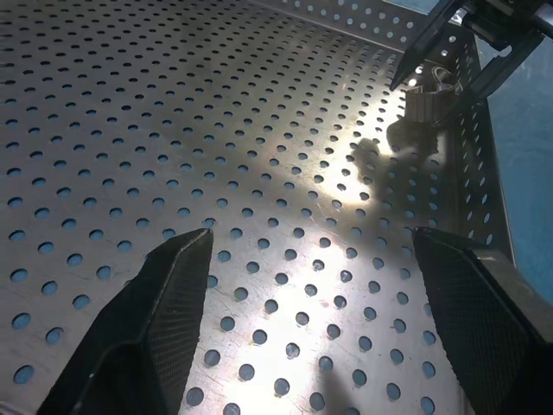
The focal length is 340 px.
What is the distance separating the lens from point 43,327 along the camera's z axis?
13.5 cm

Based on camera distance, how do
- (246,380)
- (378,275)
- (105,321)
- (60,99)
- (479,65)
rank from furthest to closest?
1. (479,65)
2. (60,99)
3. (378,275)
4. (246,380)
5. (105,321)

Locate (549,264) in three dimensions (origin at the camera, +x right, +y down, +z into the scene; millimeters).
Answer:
(149, 30, 182)

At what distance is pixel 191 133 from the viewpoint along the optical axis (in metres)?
0.222

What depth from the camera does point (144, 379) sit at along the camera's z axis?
6.1 centimetres

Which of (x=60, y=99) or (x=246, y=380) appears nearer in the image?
(x=246, y=380)

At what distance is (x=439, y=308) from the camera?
0.087m

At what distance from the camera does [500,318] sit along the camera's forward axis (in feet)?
0.210

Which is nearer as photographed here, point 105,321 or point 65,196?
point 105,321

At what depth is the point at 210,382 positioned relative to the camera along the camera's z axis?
0.431 feet

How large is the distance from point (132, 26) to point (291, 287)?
0.914 feet

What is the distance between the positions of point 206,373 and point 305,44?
299mm

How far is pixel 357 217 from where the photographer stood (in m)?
0.198

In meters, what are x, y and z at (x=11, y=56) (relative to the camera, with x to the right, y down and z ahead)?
(-0.194, -0.113, 0.245)

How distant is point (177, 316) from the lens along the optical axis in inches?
2.89

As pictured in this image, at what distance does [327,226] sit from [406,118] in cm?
14.2

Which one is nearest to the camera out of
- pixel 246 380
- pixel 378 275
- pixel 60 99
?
pixel 246 380

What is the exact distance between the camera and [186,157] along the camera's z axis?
0.207 m

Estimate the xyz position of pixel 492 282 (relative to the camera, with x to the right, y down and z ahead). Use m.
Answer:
(0.044, 0.015, 0.068)

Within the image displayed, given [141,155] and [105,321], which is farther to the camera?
[141,155]

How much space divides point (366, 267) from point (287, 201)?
0.057 m

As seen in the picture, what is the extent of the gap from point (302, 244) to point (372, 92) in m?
0.180

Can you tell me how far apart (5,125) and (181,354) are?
20.8cm
